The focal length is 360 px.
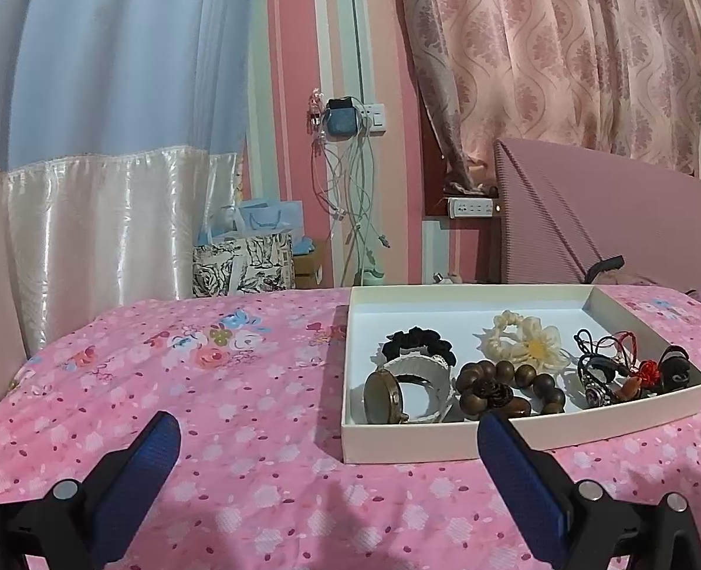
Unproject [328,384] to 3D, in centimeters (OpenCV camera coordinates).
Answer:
(-1.8, 8.2, 29.2)

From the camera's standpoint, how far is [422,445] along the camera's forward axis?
0.199 meters

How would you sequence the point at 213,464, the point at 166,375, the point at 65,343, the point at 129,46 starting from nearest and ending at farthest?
1. the point at 213,464
2. the point at 166,375
3. the point at 65,343
4. the point at 129,46

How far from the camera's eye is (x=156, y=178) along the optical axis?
51.3 centimetres

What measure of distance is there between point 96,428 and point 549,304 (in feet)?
1.633

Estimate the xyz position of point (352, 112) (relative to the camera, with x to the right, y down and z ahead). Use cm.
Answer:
(1.3, -50.8, 98.2)

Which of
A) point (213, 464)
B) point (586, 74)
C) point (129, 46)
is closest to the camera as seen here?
point (213, 464)

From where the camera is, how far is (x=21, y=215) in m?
0.300

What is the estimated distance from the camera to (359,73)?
3.163 feet

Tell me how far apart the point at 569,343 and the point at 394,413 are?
0.242 m

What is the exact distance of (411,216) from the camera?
1.102m

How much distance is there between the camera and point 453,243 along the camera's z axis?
1.126 metres

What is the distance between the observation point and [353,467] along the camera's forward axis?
203 millimetres

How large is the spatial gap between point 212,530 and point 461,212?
105.9cm

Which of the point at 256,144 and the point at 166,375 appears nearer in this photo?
the point at 166,375

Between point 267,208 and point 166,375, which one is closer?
point 166,375

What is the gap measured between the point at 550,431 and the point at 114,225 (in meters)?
0.604

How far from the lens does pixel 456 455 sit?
20.2 centimetres

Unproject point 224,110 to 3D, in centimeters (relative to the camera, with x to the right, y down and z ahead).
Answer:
(-36.1, -52.6, 94.0)

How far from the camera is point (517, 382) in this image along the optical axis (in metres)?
0.269

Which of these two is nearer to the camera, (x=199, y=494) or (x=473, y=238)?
(x=199, y=494)

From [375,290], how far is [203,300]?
24.5 cm

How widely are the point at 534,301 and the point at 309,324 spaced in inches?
10.90
